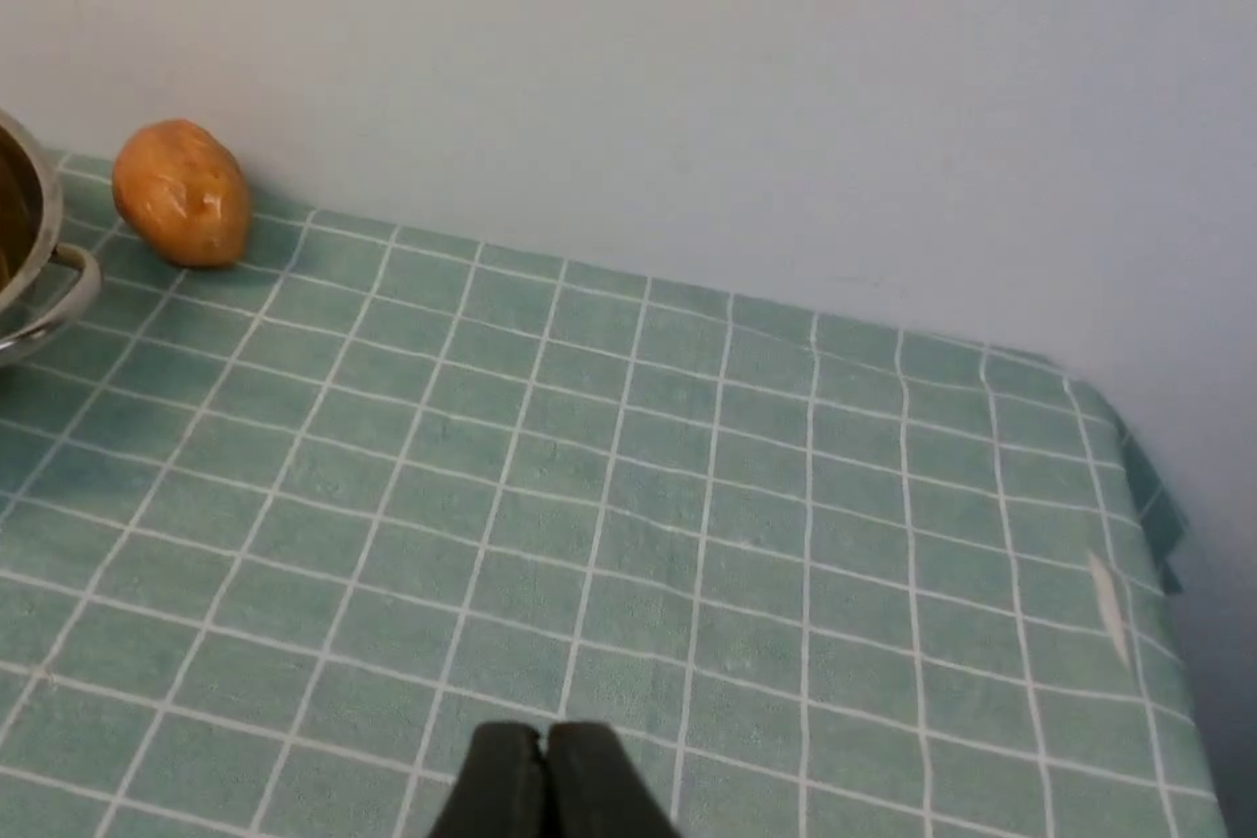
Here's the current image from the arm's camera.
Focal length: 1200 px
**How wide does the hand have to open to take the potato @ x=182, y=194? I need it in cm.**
Roughly 8.1 cm.

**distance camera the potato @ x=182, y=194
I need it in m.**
About 0.599 m.

